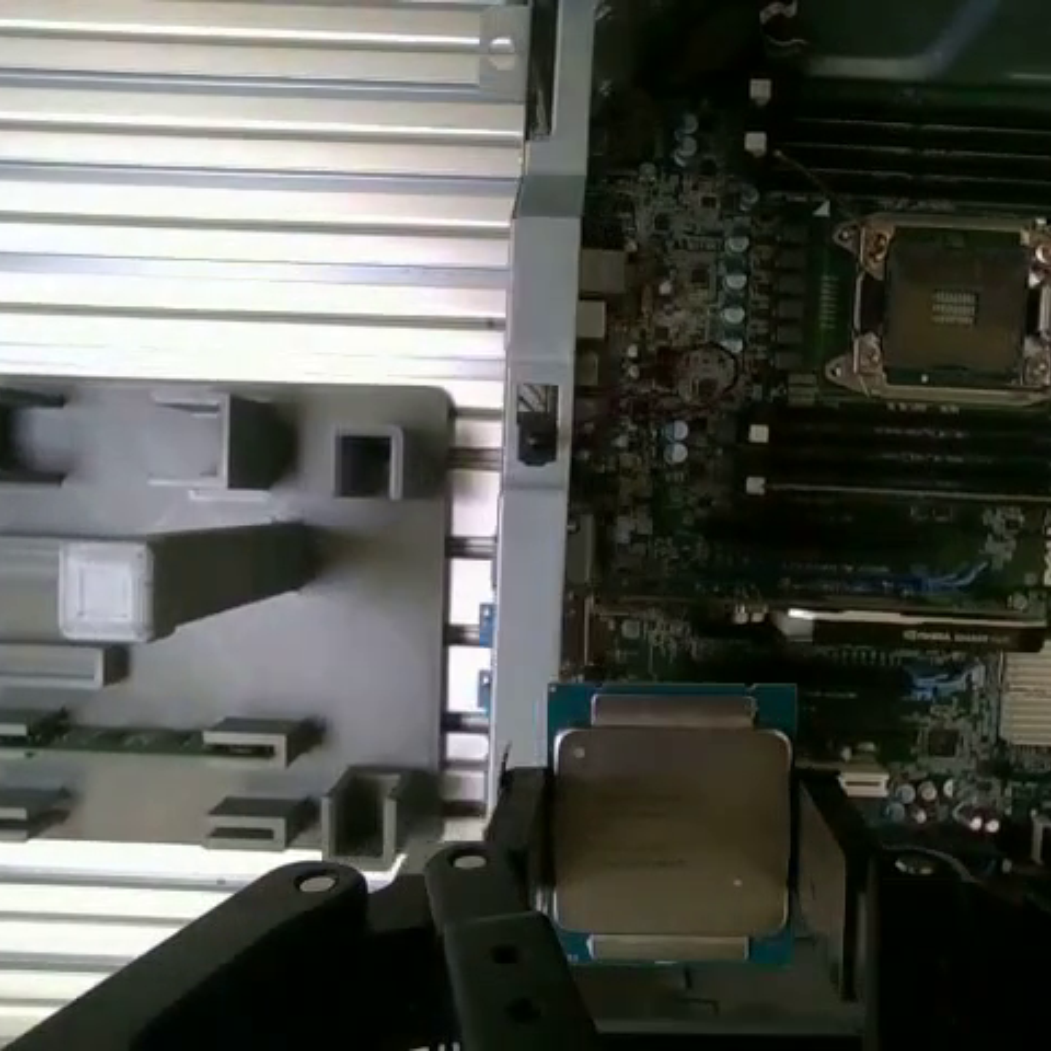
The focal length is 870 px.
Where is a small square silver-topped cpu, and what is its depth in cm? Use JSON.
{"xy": [668, 841], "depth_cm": 15.6}
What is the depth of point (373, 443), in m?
0.351
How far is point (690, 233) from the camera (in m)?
0.357
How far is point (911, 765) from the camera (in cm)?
36.8
